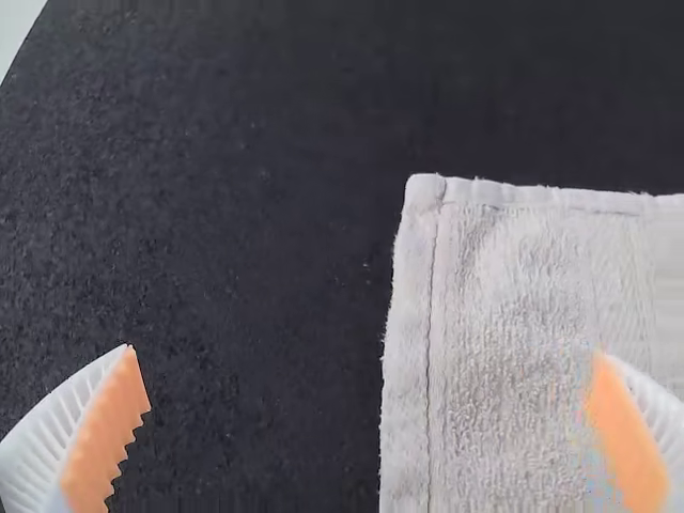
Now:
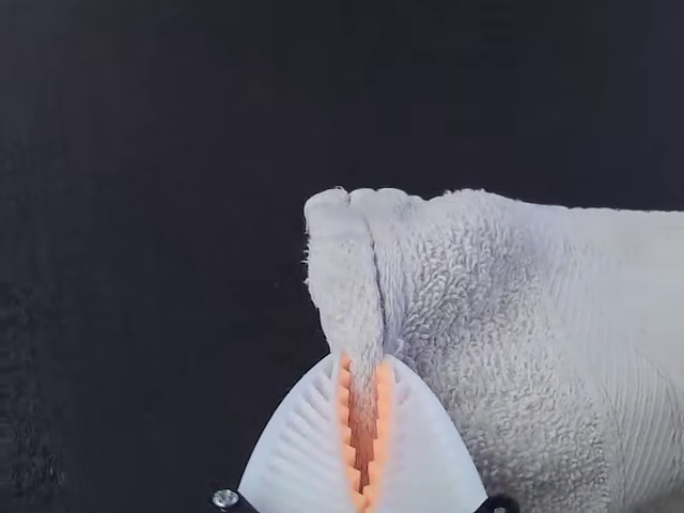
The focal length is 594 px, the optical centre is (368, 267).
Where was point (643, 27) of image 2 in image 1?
out of view
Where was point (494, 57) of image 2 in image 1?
out of view
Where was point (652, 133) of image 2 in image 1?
out of view
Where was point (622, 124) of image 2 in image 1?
out of view
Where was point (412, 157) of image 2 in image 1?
out of view
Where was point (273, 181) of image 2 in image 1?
out of view
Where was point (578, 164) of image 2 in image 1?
out of view
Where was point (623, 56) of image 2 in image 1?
out of view
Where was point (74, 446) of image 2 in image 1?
out of view
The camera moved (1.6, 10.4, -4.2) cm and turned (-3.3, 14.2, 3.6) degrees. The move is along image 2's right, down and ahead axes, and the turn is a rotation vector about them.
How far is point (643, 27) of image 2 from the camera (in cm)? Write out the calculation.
Same point in image 1: out of view, so can't triangulate
Depth by eye ≈ 27.6 cm
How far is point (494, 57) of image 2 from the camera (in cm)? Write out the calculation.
Same point in image 1: out of view, so can't triangulate
Depth by eye ≈ 24.0 cm
